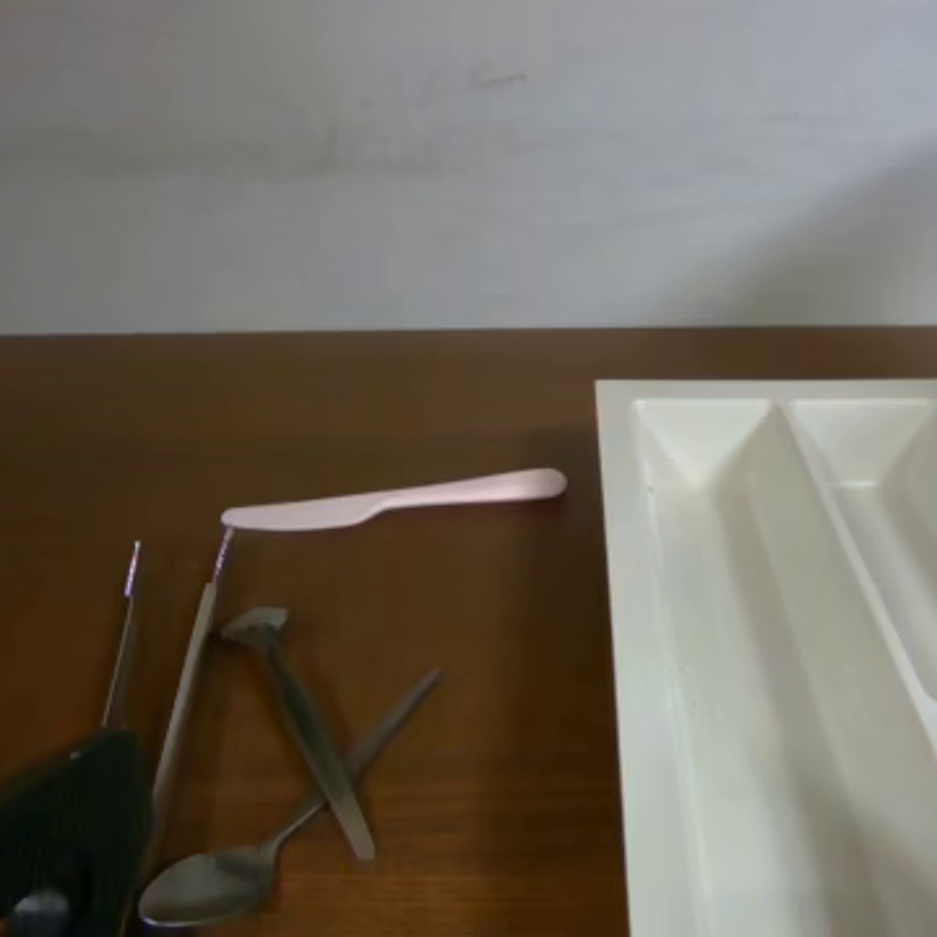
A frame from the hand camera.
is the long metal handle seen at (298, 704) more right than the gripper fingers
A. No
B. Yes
A
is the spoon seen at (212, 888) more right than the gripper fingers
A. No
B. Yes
A
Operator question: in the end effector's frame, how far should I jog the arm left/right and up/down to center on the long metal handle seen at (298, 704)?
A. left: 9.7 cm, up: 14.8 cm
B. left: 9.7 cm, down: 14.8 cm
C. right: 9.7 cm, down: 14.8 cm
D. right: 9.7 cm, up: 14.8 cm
B
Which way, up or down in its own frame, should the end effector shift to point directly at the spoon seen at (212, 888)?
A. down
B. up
A
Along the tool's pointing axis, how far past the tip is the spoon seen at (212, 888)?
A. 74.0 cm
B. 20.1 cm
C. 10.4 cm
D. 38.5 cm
C
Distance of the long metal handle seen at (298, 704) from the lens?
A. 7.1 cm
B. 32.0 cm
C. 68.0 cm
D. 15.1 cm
B
